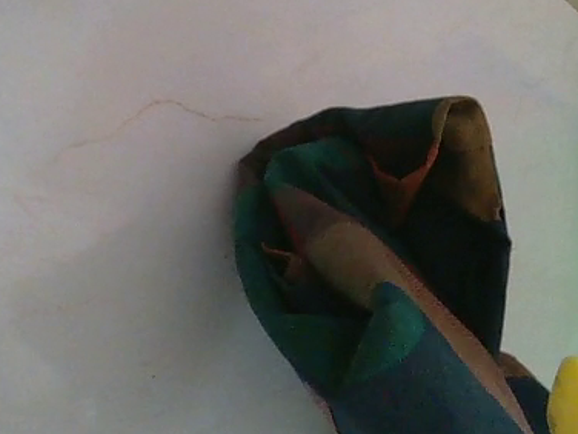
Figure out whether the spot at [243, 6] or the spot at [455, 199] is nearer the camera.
the spot at [455, 199]
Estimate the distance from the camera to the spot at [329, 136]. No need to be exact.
292 mm
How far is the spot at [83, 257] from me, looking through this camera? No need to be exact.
269 mm
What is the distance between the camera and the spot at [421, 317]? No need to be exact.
200 mm
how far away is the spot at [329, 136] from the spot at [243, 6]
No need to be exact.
112 mm
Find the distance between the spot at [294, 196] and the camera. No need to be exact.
259 mm
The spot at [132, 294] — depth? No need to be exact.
284 mm
